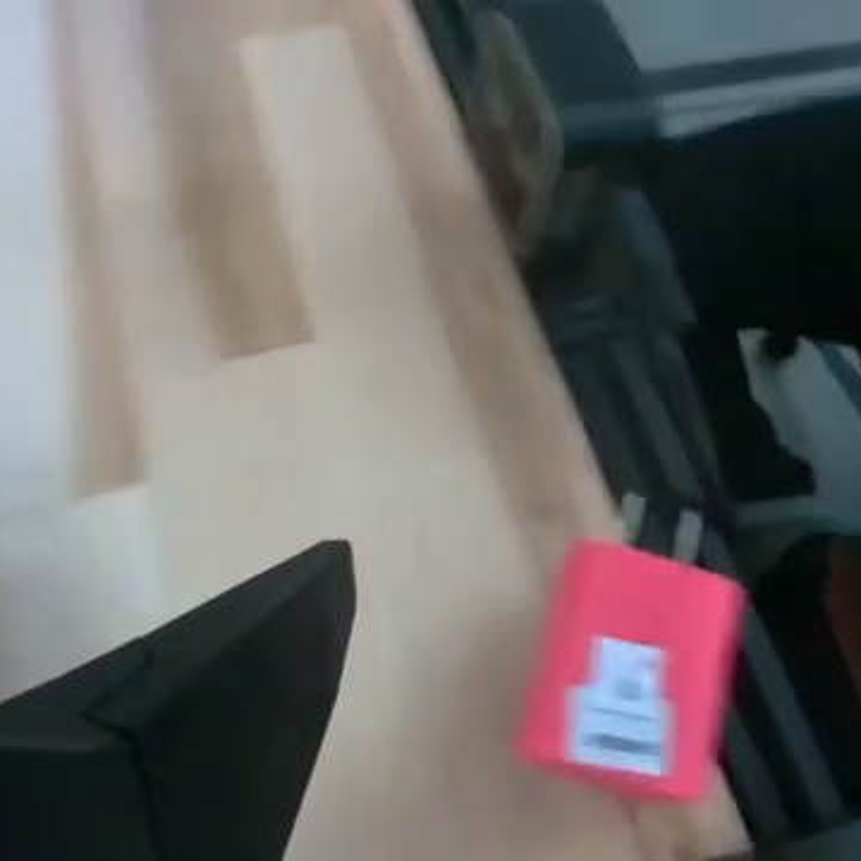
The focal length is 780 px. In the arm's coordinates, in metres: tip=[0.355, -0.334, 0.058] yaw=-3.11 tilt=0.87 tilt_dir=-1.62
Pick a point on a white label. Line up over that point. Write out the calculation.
White label: pixel (627, 670)
Going straight down, the gripper lands at: (564, 647)
Gap right in the image ≈ 0.012 m
Gap up in the image ≈ -0.003 m
Image right, in the arm's axes = (cos(yaw), sin(yaw)) = (cos(-3.11), sin(-3.11)) = (-1.000, -0.032)
Image up, in the arm's axes = (-sin(yaw), cos(yaw)) = (0.032, -1.000)
Move = gap right * image right + gap up * image up = 0.012 * (-1.000, -0.032) + (-0.003) * (0.032, -1.000) = (-0.012, 0.003) m
Goal = tip + move = (0.355, -0.334) + (-0.012, 0.003) = (0.343, -0.331) m
Length of the move = sqrt((-0.012)^2 + 0.003^2) = 0.012 m
Lined up before the move (within 0.02 m)? 0.012 < 0.02, so yes
